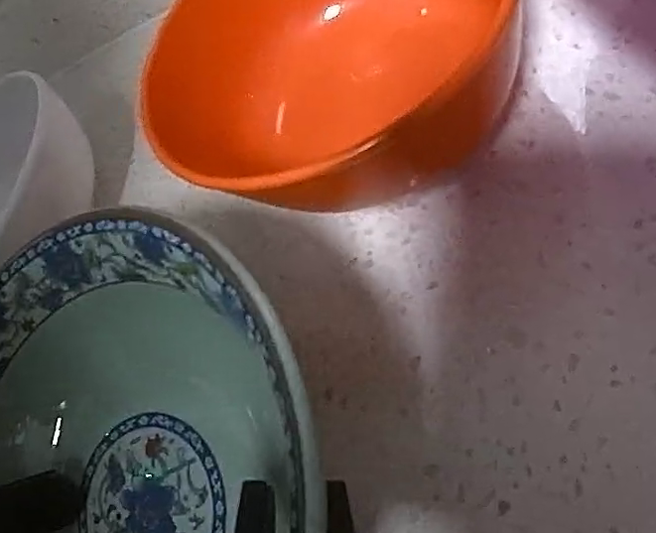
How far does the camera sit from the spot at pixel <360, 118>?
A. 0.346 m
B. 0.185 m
B
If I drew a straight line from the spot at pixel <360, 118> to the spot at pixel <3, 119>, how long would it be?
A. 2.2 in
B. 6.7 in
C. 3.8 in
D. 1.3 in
B
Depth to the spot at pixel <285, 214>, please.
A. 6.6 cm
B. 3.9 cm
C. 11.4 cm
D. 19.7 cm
D
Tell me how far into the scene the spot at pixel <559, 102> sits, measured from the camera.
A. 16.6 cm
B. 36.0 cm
A
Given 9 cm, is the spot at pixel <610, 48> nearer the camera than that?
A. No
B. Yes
A
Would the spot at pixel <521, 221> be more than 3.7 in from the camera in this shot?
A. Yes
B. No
A
